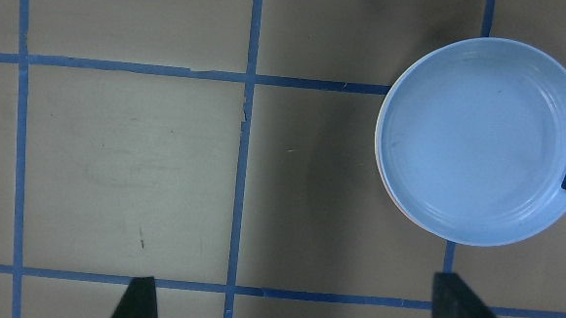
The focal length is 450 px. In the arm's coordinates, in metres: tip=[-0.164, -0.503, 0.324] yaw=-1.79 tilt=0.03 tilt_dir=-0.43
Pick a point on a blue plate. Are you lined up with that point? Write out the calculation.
Blue plate: at (471, 128)
Where the gripper would land: (268, 149)
Offset right in the picture ≈ 0.218 m
Offset up in the picture ≈ 0.020 m
Picture right, in the arm's axes = (cos(yaw), sin(yaw)) = (cos(-1.79), sin(-1.79)) = (-0.217, -0.976)
Picture up, in the arm's axes = (-sin(yaw), cos(yaw)) = (0.976, -0.217)
Move = offset right × picture right + offset up × picture up = 0.218 × (-0.217, -0.976) + 0.020 × (0.976, -0.217) = (-0.028, -0.217) m
Target = tip + move = (-0.164, -0.503) + (-0.028, -0.217) = (-0.192, -0.720) m
Distance to move = √((-0.028)² + (-0.217)²) = 0.219 m
Lined up (within 0.02 m)? 0.219 ≥ 0.02, so no
